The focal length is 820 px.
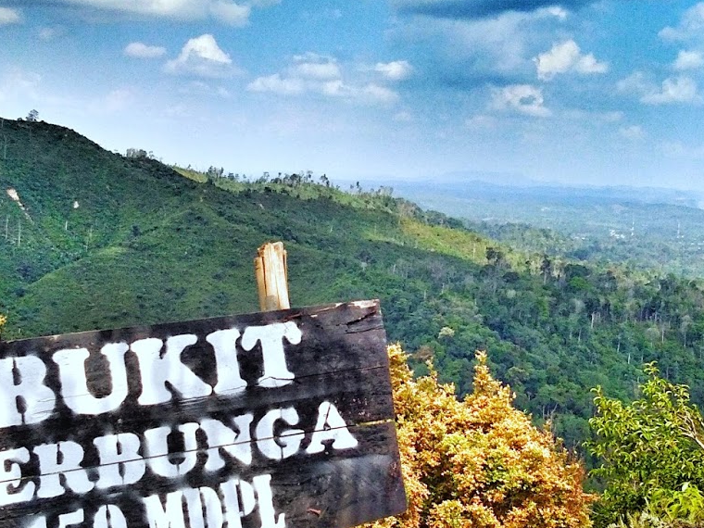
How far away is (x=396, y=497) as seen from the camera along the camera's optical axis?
4.03 m

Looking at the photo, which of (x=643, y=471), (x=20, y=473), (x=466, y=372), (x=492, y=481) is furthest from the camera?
(x=466, y=372)

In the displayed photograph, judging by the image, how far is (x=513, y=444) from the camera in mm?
12301

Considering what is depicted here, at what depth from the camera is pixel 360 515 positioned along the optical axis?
3.97 meters

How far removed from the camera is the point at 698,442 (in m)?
8.88

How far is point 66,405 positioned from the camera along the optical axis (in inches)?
141

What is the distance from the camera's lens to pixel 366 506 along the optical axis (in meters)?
3.98

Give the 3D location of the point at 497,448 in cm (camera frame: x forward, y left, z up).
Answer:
(1167, -209, -265)

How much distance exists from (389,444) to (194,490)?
95 centimetres

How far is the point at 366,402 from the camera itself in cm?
398

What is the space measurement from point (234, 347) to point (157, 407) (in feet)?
1.40

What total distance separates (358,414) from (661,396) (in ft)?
22.9

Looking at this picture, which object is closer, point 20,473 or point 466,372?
point 20,473

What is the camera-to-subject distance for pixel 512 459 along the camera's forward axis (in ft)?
38.2

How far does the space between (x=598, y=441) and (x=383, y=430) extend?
7094mm

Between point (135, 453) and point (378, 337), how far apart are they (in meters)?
1.24

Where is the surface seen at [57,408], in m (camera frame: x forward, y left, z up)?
(3.58, 1.26, -0.62)

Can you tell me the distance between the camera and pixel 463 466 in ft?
37.1

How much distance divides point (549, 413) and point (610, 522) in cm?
6722

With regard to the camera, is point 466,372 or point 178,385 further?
point 466,372

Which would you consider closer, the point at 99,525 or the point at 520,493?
the point at 99,525

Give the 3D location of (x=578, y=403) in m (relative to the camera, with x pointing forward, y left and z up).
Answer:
(76.97, -21.46, -13.24)

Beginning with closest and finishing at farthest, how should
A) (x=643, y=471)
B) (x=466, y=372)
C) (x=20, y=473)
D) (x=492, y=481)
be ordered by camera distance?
1. (x=20, y=473)
2. (x=643, y=471)
3. (x=492, y=481)
4. (x=466, y=372)
